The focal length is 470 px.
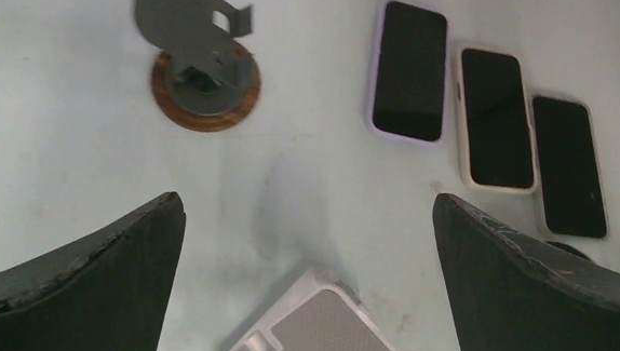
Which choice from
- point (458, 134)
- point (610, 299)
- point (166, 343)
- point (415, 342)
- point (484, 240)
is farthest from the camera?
point (458, 134)

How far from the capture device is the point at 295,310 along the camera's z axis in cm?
28.3

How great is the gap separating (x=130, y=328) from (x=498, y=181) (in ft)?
1.276

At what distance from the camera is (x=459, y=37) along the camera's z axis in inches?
18.95

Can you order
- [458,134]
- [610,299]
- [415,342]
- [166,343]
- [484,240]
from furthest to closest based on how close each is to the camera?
[458,134]
[415,342]
[166,343]
[484,240]
[610,299]

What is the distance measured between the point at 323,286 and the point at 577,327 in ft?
0.670

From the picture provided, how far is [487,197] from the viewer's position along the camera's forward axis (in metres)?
0.436

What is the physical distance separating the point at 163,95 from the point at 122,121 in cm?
3.9

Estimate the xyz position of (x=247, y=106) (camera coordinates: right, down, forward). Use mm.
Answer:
(-54, -60, 400)

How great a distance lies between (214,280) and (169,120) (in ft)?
0.447

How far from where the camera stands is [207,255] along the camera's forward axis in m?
0.366

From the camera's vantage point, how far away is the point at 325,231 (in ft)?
1.287

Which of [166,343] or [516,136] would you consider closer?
[166,343]

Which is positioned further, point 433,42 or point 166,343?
point 433,42

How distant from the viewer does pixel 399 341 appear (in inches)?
15.08

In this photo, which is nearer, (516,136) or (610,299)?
(610,299)

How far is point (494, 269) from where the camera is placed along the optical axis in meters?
0.099

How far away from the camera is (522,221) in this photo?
0.437m

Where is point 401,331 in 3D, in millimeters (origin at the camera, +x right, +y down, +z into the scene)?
(74, 126, 385)

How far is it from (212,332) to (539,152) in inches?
13.51

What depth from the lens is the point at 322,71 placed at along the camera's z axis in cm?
43.3

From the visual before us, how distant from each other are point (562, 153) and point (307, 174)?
0.853 ft

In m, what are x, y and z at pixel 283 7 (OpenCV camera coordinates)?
(-0.026, -0.164, 0.443)
